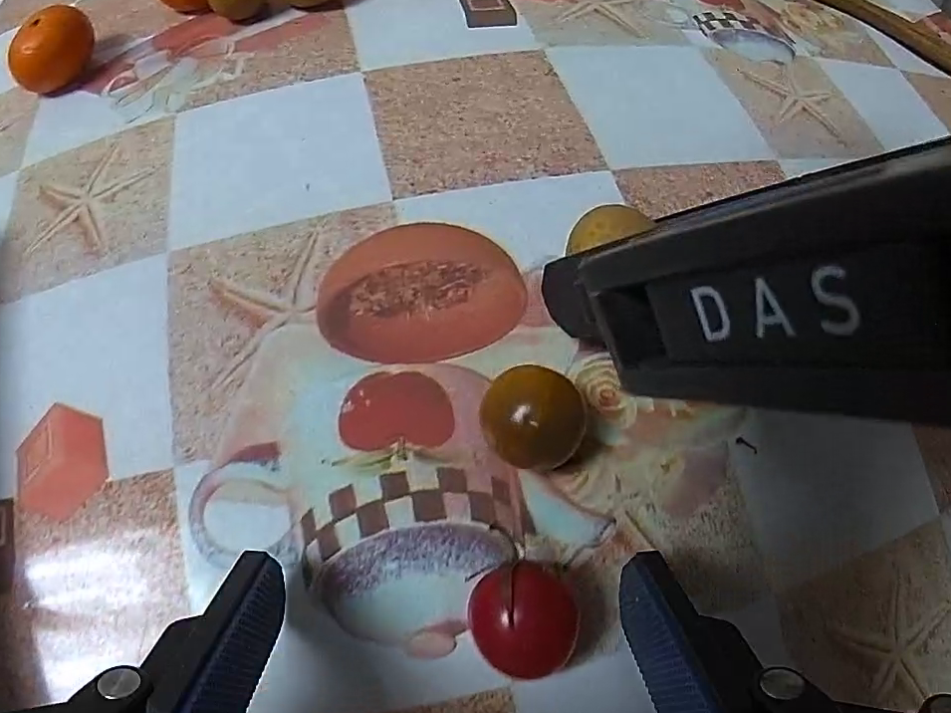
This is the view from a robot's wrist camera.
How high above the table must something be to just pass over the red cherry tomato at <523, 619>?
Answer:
1.7 cm
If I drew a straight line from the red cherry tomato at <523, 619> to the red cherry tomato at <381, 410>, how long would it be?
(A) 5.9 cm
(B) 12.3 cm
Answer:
A
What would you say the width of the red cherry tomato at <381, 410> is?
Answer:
1.7 cm
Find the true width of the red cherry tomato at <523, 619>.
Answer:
2.0 cm
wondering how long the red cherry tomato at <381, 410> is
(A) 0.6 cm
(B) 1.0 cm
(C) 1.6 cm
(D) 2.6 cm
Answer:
D
